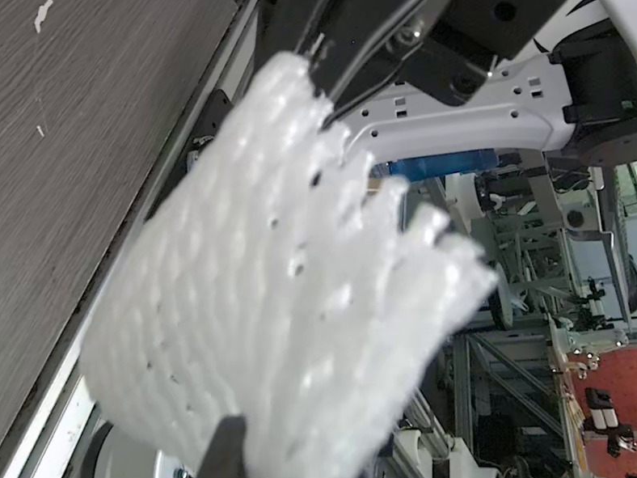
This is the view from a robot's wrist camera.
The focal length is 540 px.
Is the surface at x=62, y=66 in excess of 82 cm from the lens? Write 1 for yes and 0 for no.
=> 0
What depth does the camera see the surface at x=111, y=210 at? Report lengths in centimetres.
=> About 42.9 cm.
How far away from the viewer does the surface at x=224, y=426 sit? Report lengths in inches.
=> About 3.6 in.
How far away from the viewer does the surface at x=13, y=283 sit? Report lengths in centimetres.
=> About 34.5 cm.
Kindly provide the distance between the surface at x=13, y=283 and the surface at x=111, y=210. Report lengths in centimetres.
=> About 10.2 cm.
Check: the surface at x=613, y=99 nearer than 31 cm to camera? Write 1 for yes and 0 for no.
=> 0
